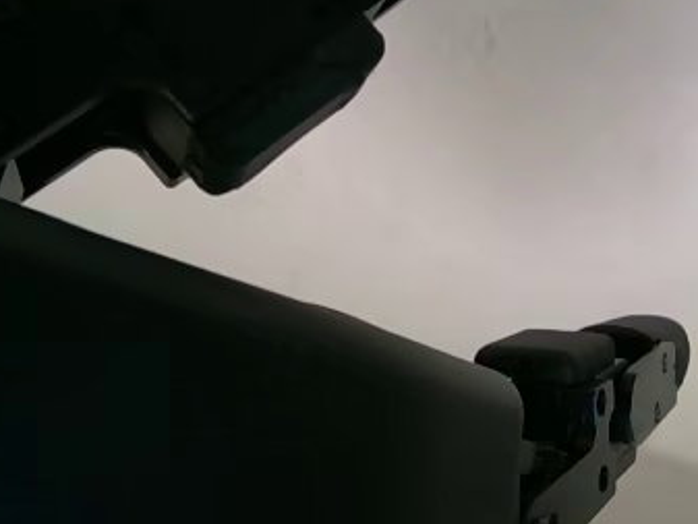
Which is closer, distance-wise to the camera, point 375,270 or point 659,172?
point 659,172

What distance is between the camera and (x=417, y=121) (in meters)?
0.367

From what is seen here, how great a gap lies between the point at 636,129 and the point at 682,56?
1.96 inches

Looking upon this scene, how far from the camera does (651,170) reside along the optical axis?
0.340 metres

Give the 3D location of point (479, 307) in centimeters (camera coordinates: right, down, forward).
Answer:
(8.7, 3.0, 53.9)

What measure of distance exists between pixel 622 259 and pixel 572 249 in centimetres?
2.7

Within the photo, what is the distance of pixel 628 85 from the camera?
298 millimetres

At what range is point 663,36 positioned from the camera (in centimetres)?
26.7

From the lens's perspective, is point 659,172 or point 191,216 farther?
point 191,216

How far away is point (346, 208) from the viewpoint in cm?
47.1

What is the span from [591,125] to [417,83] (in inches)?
2.98

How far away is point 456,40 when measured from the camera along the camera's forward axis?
12.10 inches

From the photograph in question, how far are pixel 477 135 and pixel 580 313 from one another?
0.599 ft

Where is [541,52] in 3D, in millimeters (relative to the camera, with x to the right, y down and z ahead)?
(73, -79, 297)

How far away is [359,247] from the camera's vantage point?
51.5cm

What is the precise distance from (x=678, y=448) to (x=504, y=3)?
540 mm

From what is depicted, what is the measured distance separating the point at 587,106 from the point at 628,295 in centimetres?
17.1

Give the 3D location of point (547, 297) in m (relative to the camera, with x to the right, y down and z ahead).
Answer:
(0.121, 0.021, 0.491)

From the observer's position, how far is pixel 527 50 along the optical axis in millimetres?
298

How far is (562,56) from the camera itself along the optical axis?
295 mm
